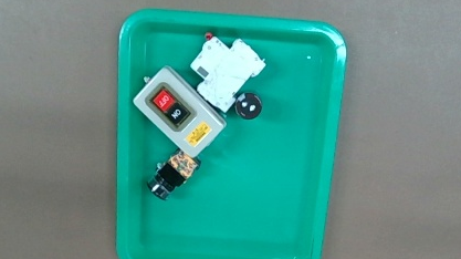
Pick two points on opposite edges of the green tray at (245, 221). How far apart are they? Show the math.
Actual size ≈ 26.2 cm
Opposite edges: (117, 139), (333, 155)
Apparent size = √((333 - 117)² + (155 - 139)²) = 217 px
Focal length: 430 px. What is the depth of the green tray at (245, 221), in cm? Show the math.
Distance = focal length · actual size / apparent size = 430 · 26.2 / 217 = 51.9 cm
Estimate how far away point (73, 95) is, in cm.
53.8
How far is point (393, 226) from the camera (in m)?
0.570
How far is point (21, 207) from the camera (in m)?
0.576
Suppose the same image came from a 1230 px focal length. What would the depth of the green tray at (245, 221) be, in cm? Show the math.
Distance = focal length · actual size / apparent size = 1230 · 26.2 / 217 = 148.5 cm
